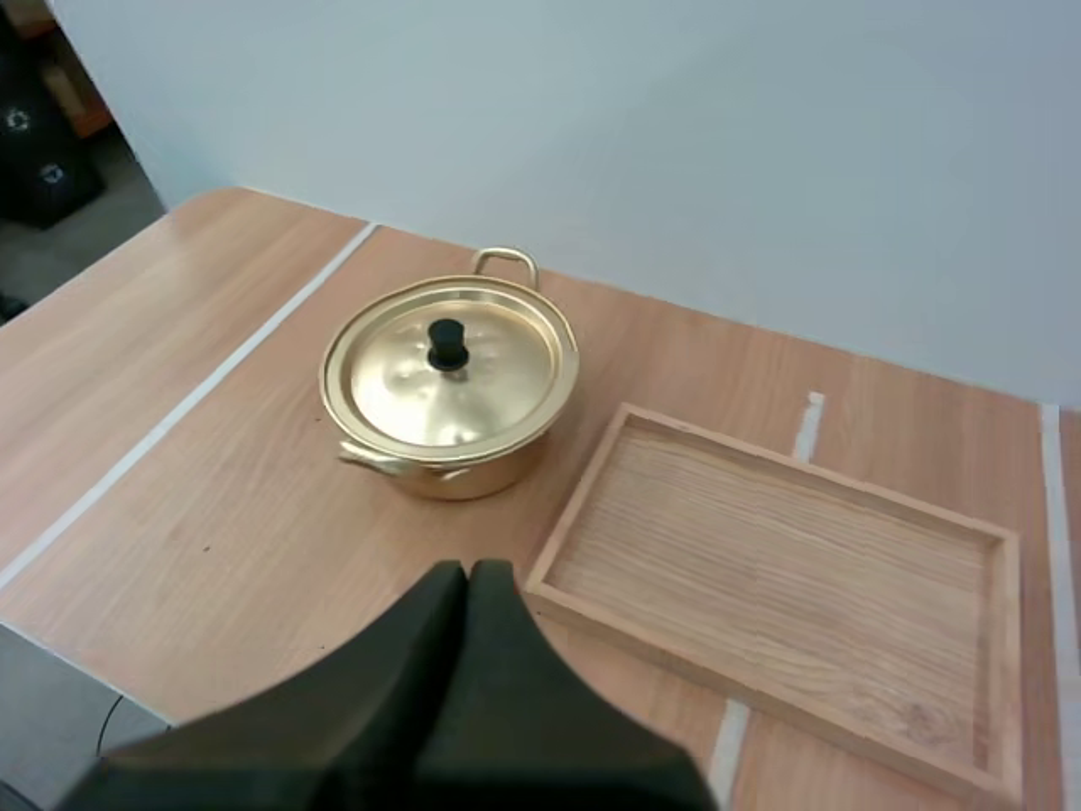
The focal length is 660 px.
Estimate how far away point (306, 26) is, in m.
0.53
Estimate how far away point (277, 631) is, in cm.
38.6
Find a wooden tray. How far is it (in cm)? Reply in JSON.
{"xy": [781, 595], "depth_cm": 38.7}
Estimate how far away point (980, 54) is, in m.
0.36
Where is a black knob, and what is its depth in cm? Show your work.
Location: (448, 343)
Edges: (448, 318), (448, 372)
Size in pixels = 372 − 318 = 54 px
Physical size ≈ 3.4 cm
Depth = focal length × physical size ÷ size in pixels = 660 × 3.4 ÷ 54 = 41.6 cm
